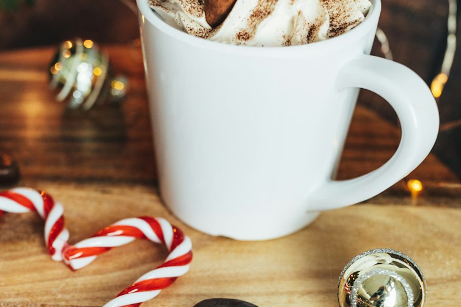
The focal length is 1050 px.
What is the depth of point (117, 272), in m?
0.445
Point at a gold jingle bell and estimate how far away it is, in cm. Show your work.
Location: (381, 291)
Opposite edges: (337, 292), (426, 290)
Apparent span = √((426 − 337)² + (292 − 290)²) = 89 px
Real span ≈ 3.4 cm
Depth = focal length × real span ÷ apparent span = 1050 × 3.4 ÷ 89 = 40.1 cm
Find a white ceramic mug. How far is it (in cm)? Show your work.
Location: (269, 122)
Opposite edges: (152, 114), (435, 132)
Apparent span = √((435 − 152)² + (132 − 114)²) = 284 px
Real span ≈ 11.3 cm
Depth = focal length × real span ÷ apparent span = 1050 × 11.3 ÷ 284 = 41.8 cm
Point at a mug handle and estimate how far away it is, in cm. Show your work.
Location: (409, 120)
Opposite edges: (352, 204), (407, 68)
Apparent span = √((407 − 352)² + (204 − 68)²) = 147 px
Real span ≈ 5.7 cm
Depth = focal length × real span ÷ apparent span = 1050 × 5.7 ÷ 147 = 40.7 cm
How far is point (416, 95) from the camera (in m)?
0.397
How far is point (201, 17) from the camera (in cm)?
40.5
